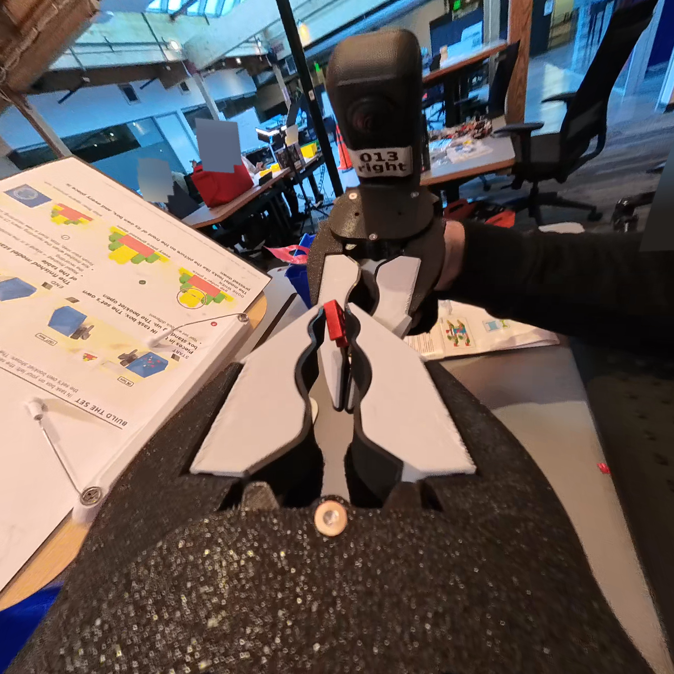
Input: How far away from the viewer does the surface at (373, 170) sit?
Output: 190 millimeters
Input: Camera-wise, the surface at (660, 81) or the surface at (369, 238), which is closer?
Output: the surface at (369, 238)
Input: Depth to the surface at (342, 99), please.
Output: 138 millimeters
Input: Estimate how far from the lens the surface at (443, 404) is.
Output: 79 millimeters
